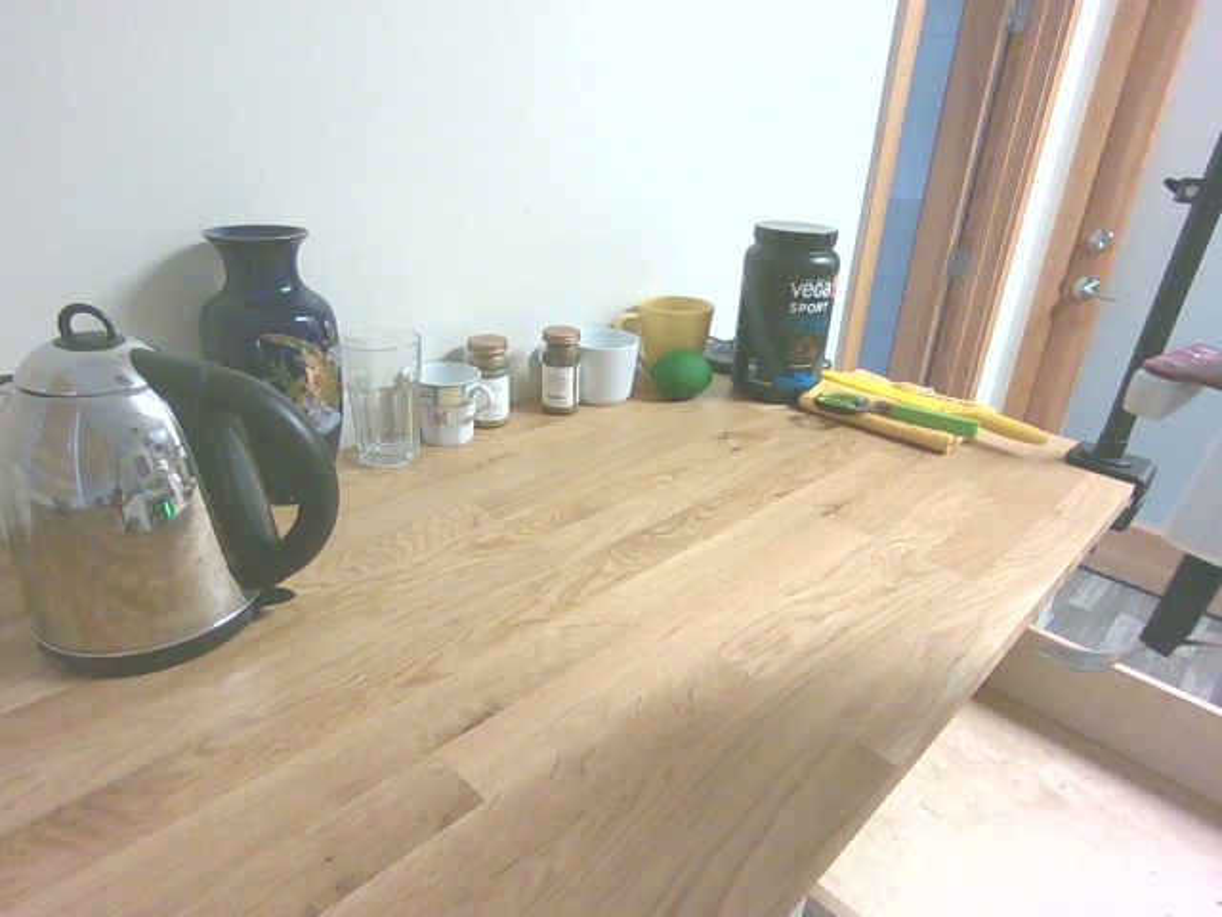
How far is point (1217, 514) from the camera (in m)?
0.352
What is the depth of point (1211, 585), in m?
0.428
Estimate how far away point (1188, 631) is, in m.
0.446
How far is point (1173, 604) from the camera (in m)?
0.447
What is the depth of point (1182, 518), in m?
0.363
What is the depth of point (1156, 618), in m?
0.458
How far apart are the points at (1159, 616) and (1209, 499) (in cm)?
13.7
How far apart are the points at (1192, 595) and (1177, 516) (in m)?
0.110
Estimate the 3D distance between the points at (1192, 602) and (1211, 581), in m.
0.019
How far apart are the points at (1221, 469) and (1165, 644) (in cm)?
16.4
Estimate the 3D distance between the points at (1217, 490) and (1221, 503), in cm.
0.6
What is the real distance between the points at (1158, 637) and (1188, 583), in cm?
4.4
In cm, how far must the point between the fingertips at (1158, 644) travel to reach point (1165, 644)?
1.1
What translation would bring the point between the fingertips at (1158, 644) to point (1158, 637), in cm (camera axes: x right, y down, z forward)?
-0.6, -0.7, -0.8
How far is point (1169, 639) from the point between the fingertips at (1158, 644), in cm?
1.5
